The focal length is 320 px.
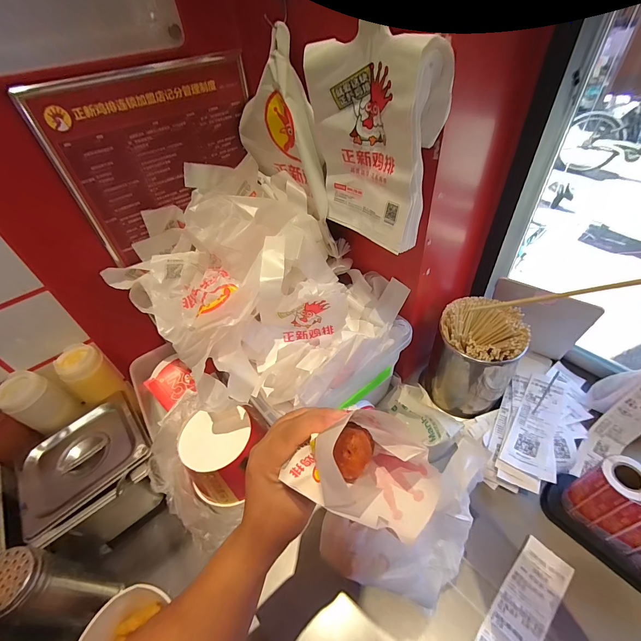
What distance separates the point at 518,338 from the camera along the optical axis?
48.0 centimetres

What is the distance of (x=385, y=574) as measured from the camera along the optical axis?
36.7 centimetres

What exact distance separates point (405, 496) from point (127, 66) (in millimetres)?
582

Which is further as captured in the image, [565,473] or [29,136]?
[565,473]

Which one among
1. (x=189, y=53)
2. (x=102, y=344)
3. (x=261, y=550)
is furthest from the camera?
(x=102, y=344)

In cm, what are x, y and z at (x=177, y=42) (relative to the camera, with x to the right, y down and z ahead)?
(-19.4, -37.5, 43.9)

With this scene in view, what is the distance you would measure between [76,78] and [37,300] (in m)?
0.491

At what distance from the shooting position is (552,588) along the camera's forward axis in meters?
0.406

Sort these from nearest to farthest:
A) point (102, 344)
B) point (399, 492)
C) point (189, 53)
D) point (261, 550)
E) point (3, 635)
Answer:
1. point (399, 492)
2. point (261, 550)
3. point (3, 635)
4. point (189, 53)
5. point (102, 344)

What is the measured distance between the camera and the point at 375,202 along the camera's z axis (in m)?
0.388

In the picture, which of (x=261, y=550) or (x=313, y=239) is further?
(x=313, y=239)

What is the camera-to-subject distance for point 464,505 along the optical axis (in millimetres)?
349

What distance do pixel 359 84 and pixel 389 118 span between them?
5.4 centimetres

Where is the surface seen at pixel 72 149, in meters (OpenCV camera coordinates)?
(-0.323, -0.224, 0.424)

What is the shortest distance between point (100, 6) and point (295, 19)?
0.752 ft

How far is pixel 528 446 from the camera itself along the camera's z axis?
19.33 inches

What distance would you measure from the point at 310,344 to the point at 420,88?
0.298 m

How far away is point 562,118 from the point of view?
43.7 centimetres

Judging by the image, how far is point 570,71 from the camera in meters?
0.397

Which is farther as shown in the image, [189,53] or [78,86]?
[189,53]

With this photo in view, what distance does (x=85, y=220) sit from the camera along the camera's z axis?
0.489 metres

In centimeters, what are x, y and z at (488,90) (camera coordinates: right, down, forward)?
(22.6, -30.8, 43.6)

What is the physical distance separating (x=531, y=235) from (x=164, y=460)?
1.694m
